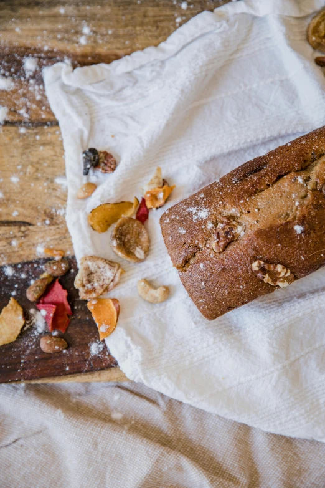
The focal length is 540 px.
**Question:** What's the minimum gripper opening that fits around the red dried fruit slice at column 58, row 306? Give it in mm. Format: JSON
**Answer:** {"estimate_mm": 25}

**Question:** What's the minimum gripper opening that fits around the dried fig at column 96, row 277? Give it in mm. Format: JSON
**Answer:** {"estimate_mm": 33}

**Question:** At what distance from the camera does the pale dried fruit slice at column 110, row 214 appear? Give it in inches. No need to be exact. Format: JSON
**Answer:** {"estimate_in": 17}

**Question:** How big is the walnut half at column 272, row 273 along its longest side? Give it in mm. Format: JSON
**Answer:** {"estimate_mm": 29}

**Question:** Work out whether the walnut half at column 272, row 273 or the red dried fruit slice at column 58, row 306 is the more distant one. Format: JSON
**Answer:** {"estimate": "red dried fruit slice"}

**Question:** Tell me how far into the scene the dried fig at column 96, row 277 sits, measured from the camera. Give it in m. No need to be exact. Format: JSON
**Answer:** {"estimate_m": 0.43}

